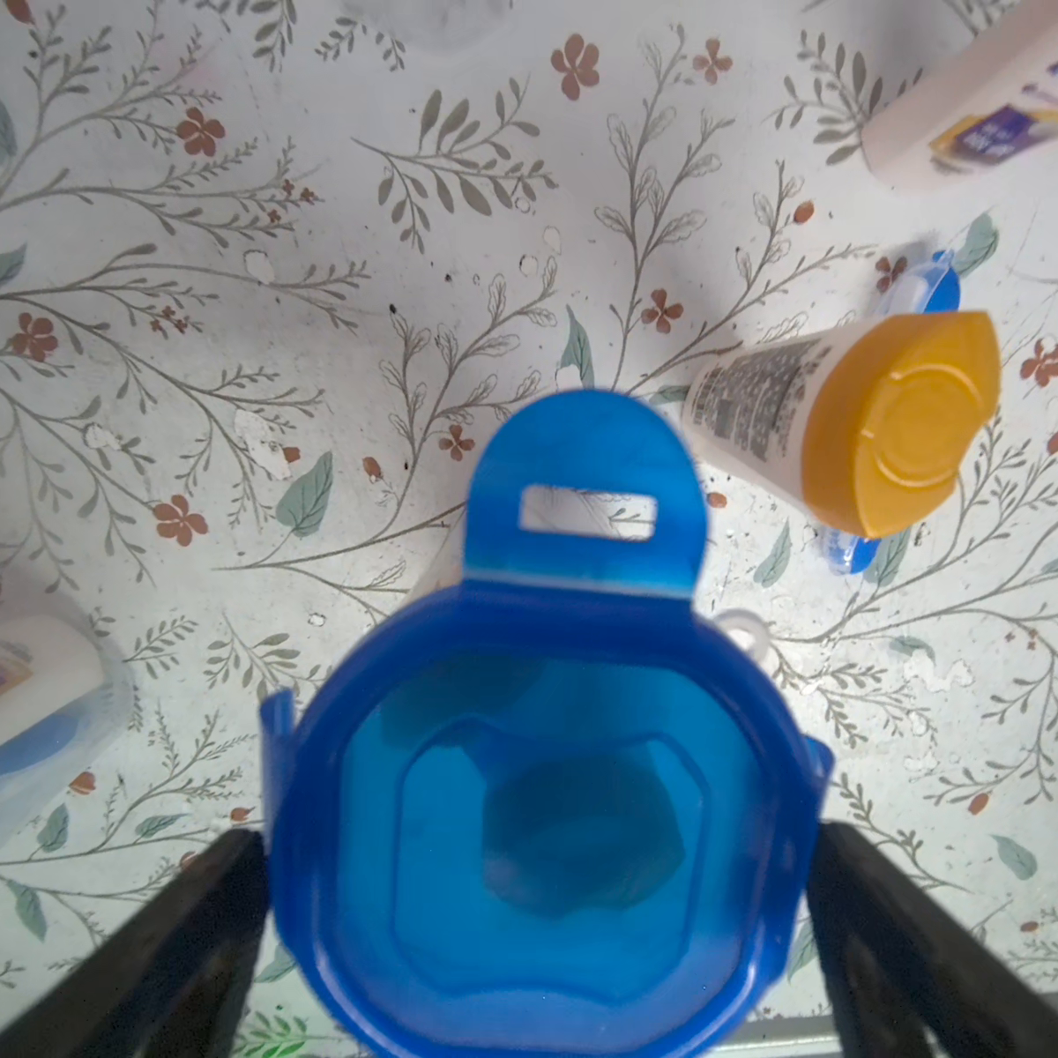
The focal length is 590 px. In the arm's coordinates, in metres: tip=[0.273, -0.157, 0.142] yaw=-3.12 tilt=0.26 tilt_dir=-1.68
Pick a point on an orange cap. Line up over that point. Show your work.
Orange cap: at (906, 402)
Spot straight below the gripper: (541, 583)
Gap right in the picture: about 0.066 m
Gap up in the picture: about 0.067 m
Picture right, in the arm's axes = (cos(yaw), sin(yaw)) = (cos(-3.12), sin(-3.12)) = (-1.000, -0.022)
Picture up, in the arm's axes = (-sin(yaw), cos(yaw)) = (0.022, -1.000)
Move = gap right * picture right + gap up * picture up = 0.066 * (-1.000, -0.022) + 0.067 * (0.022, -1.000) = (-0.065, -0.068) m
New position = tip + move = (0.273, -0.157) + (-0.065, -0.068) = (0.208, -0.225) m
Distance to move = sqrt((-0.065)^2 + (-0.068)^2) = 0.094 m
Lined up before moving (within 0.02 m)? 0.094 >= 0.02, so no
